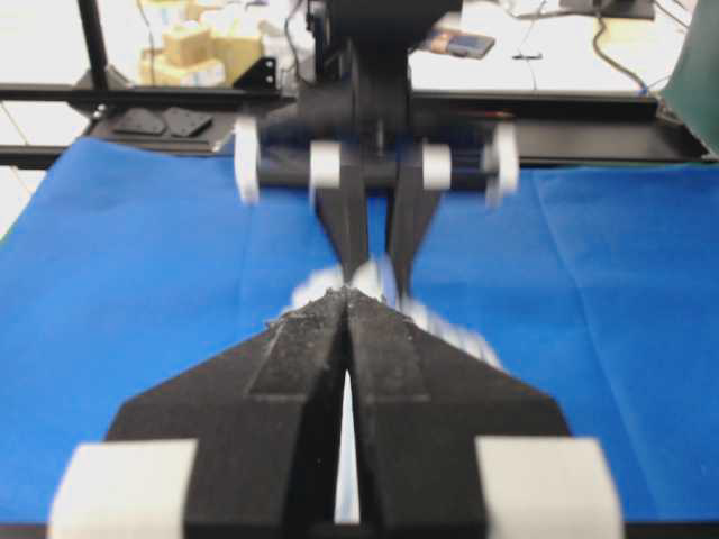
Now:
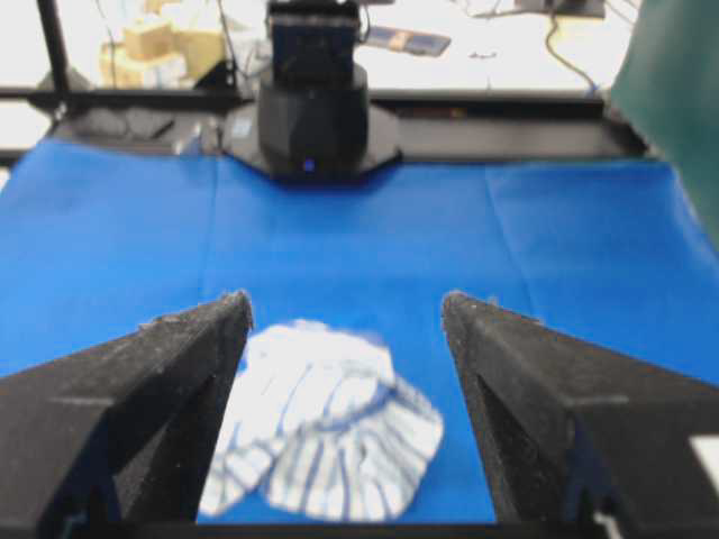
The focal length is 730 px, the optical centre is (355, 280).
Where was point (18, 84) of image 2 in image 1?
[55, 83]
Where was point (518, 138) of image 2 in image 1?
[567, 140]
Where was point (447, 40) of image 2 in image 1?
[491, 42]
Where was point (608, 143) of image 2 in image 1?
[662, 145]
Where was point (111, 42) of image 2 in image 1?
[151, 48]
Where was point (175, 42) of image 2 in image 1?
[214, 48]
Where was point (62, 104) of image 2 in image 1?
[100, 105]
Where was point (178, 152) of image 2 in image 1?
[216, 151]
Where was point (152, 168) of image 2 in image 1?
[190, 168]
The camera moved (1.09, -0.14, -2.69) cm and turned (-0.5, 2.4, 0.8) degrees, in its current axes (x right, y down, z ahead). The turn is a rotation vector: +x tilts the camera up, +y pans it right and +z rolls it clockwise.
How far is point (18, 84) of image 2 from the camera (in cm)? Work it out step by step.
In image 1: (55, 83)
Lens distortion: small
Corrected for the turn = (55, 83) rotated by (0.5, -2.4, -0.8) degrees = (15, 77)
Shift in y = 77 − 84 = -7 px, too small to triangulate
Depth by eye ≈ 96.0 cm
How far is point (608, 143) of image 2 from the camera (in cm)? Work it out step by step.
In image 1: (662, 145)
Lens distortion: small
Corrected for the turn = (662, 145) rotated by (0.5, -2.4, -0.8) degrees = (625, 137)
Shift in x = 625 − 608 = 17 px
Pixels from centre = 625 − 355 = 270 px
Depth = (focal length × move right − pixels from centre × move ahead) ÷ shift = (730 × 1.09 − 270 × (-2.69)) ÷ 17 = (795.7 − (-726.3)) ÷ 17 = 1522 ÷ 17 = 89.5 cm
